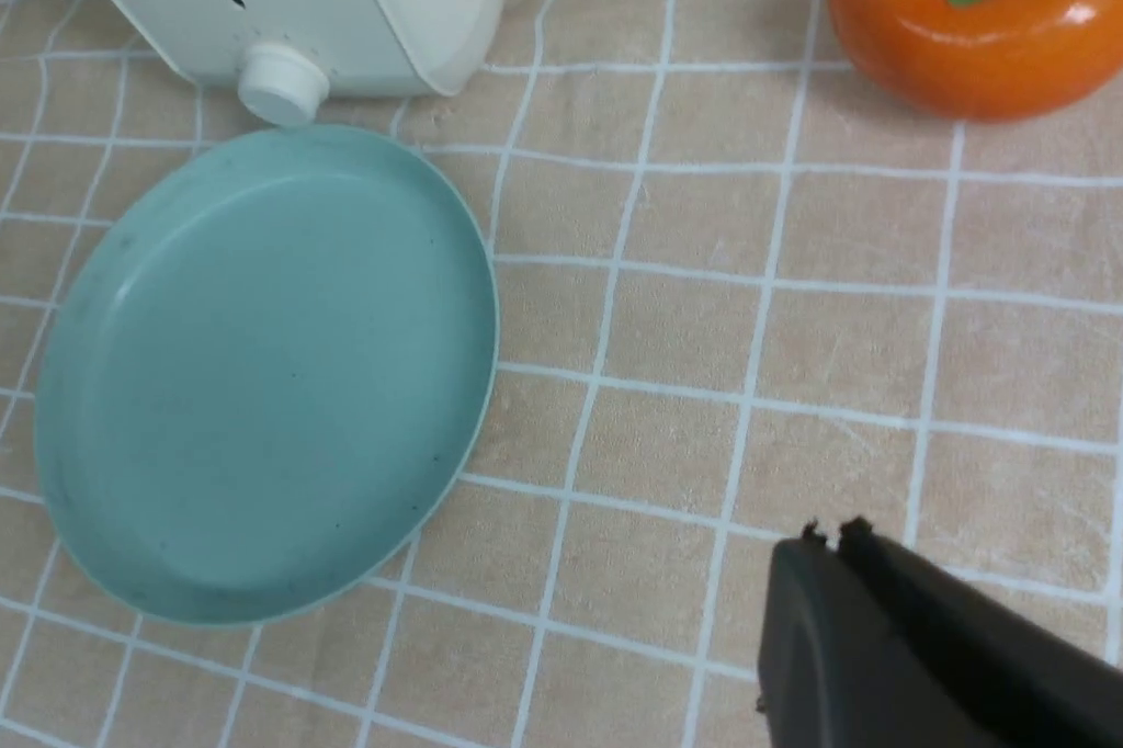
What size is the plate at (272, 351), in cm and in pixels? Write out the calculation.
Physical size ~ 19.0 cm
Edge pixels: (128, 603), (406, 148)
Size in pixels = sqrt((406 - 128)**2 + (603 - 148)**2) = 533 px
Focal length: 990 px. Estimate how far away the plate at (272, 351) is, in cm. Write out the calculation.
Depth = focal length * physical size / size in pixels = 990 * 19.0 / 533 = 35.3 cm
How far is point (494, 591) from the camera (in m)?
0.315
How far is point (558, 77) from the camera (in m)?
0.373
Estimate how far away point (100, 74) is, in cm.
47.1
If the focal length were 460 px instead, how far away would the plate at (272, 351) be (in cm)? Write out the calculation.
Depth = focal length * physical size / size in pixels = 460 * 19.0 / 533 = 16.4 cm
